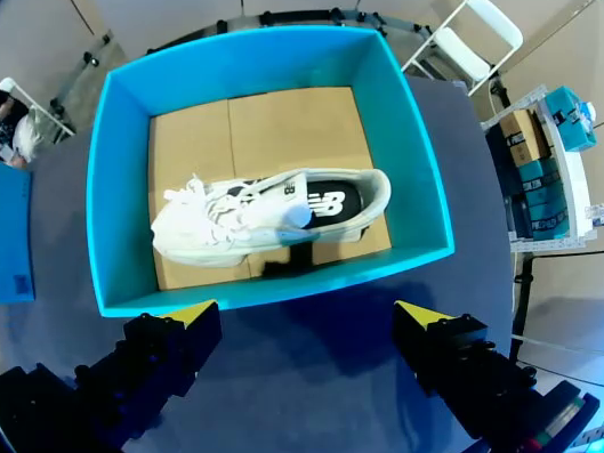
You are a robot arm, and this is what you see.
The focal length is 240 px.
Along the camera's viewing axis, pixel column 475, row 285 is 36.1 cm out.
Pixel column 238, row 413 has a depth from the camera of 29.9 cm.
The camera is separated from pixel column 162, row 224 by 25.2 cm.
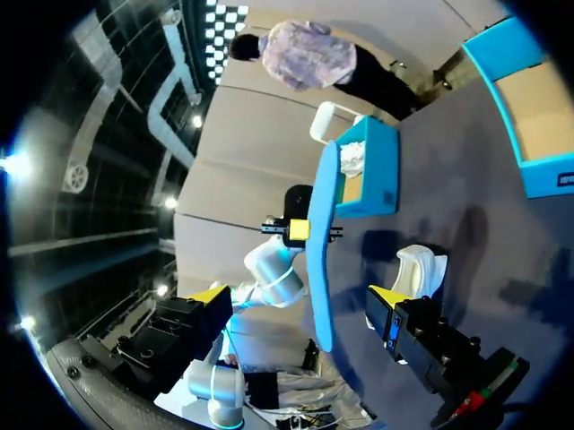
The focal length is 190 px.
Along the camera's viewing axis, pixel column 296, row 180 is 200.7 cm out.
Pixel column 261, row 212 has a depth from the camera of 180.4 cm.
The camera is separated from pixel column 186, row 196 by 158.4 cm.
